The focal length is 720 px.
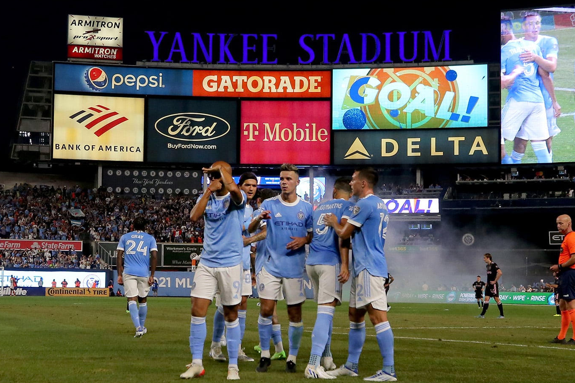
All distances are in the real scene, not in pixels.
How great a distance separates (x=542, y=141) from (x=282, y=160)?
20.9 meters

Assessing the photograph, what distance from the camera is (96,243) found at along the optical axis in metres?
53.6

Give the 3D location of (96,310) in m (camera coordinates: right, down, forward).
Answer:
(-6.89, 4.30, 25.97)

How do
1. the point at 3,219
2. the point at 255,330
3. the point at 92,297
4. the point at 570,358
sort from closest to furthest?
the point at 570,358 → the point at 255,330 → the point at 92,297 → the point at 3,219

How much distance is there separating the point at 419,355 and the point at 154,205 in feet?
174

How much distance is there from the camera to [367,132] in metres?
60.3

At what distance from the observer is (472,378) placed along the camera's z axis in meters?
9.02

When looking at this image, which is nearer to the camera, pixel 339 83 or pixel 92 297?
pixel 92 297

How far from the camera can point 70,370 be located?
9.31 metres

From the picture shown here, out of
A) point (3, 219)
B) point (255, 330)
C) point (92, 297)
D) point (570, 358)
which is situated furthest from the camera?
point (3, 219)

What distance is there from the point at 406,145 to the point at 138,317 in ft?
155

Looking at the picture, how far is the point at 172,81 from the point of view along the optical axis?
60714 mm

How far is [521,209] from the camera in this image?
5952 cm

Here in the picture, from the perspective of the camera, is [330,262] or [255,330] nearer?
[330,262]

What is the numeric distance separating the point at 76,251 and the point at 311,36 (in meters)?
28.0

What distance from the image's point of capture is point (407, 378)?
353 inches

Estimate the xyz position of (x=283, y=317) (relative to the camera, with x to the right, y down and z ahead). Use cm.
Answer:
(-12, 391, 2232)

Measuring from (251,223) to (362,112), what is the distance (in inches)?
2017

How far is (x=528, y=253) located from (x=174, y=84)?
33.7 meters

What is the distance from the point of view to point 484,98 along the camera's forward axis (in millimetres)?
59467

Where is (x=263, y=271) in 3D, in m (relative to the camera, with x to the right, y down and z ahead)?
(-0.33, 1.11, 10.01)

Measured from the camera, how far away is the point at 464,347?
519 inches
